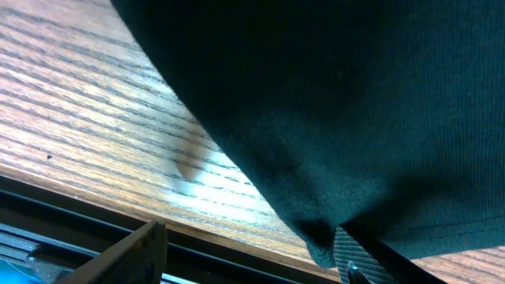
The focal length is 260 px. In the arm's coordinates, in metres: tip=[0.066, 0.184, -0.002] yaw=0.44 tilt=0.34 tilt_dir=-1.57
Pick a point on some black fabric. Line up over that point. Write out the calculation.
Black fabric: at (341, 91)
Spot straight below the gripper: (253, 212)
Gap right in the picture ≈ 0.021 m
Gap up in the picture ≈ 0.056 m
Picture right, in the arm's axes = (cos(yaw), sin(yaw)) = (cos(0.44), sin(0.44)) = (0.905, 0.426)
Picture up, in the arm's axes = (-sin(yaw), cos(yaw)) = (-0.426, 0.905)
Move = gap right × picture right + gap up × picture up = 0.021 × (0.905, 0.426) + 0.056 × (-0.426, 0.905) = (-0.005, 0.060) m
New position = tip + move = (0.066, 0.184) + (-0.005, 0.060) = (0.061, 0.244) m
Distance to move = √((-0.005)² + 0.060²) = 0.060 m
Lined up before the move (within 0.02 m)? 0.060 ≥ 0.02, so no
